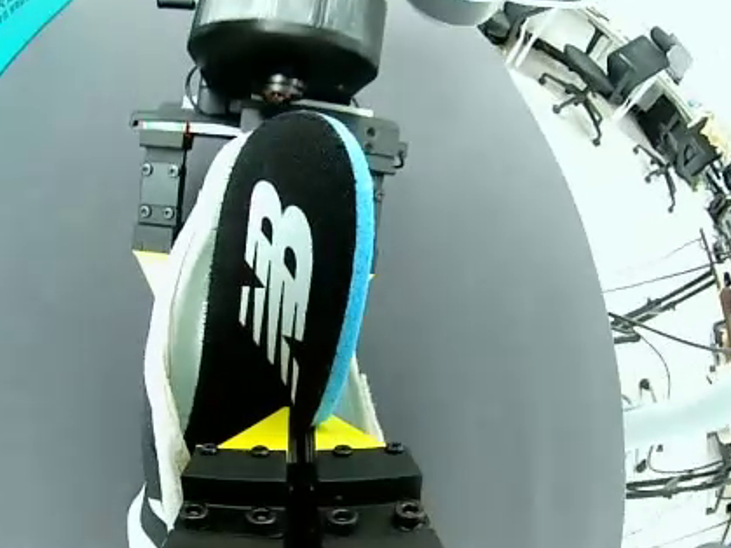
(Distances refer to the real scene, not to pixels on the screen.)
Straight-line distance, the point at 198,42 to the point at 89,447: 20.9 cm.
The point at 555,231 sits 34.9 cm from the camera.
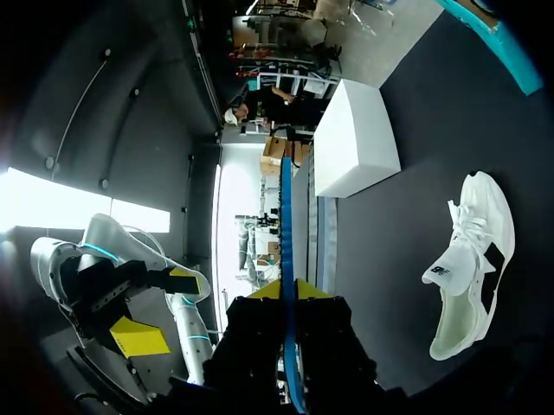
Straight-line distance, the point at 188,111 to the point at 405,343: 490.9 cm.
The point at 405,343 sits 30.9 cm from the camera.
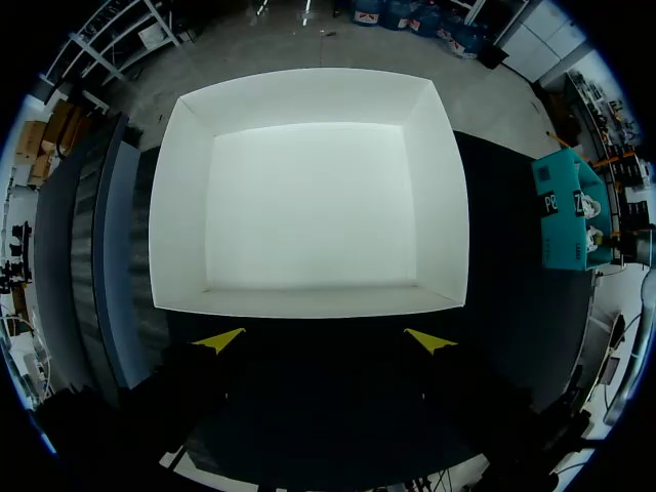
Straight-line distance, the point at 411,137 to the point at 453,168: 13.8 cm.
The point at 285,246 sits 34.6 cm from the camera.
